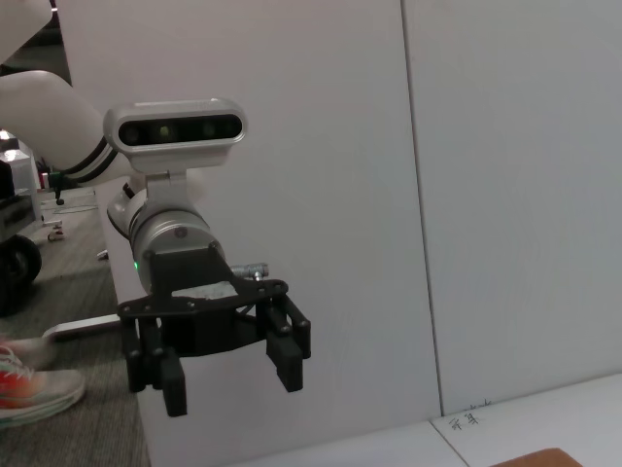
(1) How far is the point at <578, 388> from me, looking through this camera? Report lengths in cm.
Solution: Approximately 87 cm
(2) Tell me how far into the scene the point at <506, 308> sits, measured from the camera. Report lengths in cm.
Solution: Approximately 84 cm
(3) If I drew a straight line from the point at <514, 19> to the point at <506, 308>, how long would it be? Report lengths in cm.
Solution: Approximately 39 cm
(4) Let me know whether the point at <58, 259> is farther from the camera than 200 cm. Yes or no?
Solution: Yes
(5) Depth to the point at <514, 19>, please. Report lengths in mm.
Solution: Approximately 743 mm
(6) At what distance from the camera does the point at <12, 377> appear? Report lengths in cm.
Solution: Approximately 187 cm
